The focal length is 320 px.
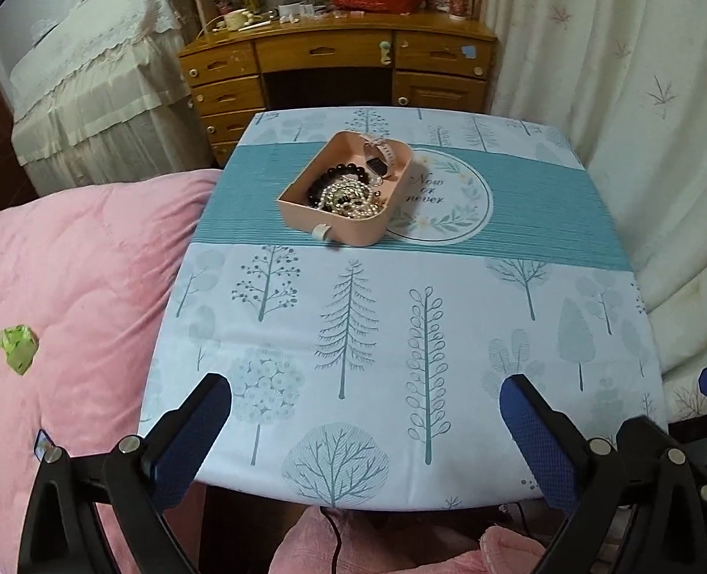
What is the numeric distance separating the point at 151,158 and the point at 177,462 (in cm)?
158.4

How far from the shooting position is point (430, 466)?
0.859 ft

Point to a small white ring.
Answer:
[321, 232]

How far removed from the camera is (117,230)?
624 millimetres

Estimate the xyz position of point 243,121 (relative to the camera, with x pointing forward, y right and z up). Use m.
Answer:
(1.164, -0.465, 0.695)

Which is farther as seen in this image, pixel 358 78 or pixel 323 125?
pixel 358 78

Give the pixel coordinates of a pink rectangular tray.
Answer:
(301, 212)

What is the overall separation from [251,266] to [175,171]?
1.209 metres

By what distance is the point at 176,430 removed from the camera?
74mm

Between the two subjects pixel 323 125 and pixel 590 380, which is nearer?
pixel 590 380

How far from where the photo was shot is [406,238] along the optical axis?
396 millimetres

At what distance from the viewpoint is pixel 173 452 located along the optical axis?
2.72 inches

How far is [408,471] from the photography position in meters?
0.261

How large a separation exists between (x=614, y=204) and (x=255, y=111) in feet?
4.107

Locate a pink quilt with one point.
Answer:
[67,288]

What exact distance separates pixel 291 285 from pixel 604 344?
0.396 m

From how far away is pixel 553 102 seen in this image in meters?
0.581

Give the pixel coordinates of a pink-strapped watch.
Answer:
[382,155]

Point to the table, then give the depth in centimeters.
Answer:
(390,350), 32.5 centimeters

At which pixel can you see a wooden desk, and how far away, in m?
[338,64], 0.927 m

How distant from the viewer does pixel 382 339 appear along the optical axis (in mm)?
332

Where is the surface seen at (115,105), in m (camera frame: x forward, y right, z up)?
(0.929, -1.036, 0.780)
